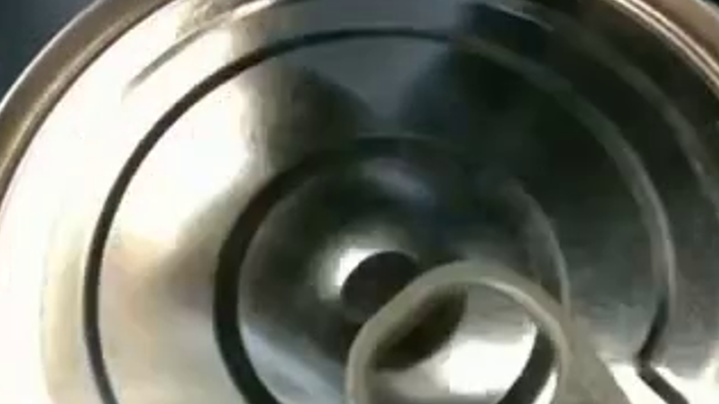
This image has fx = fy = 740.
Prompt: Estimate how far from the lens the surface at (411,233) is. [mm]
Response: Estimated at 90 mm.

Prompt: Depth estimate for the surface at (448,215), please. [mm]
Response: The surface at (448,215) sits about 91 mm away.

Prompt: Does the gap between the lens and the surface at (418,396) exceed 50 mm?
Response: yes

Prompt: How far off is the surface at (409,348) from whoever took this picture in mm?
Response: 86 mm from the camera.

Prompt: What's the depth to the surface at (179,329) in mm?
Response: I'd estimate 87 mm.

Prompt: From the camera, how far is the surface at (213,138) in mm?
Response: Close to 93 mm.

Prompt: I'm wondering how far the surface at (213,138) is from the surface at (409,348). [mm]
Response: ~36 mm

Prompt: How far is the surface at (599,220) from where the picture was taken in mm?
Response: About 90 mm from the camera.

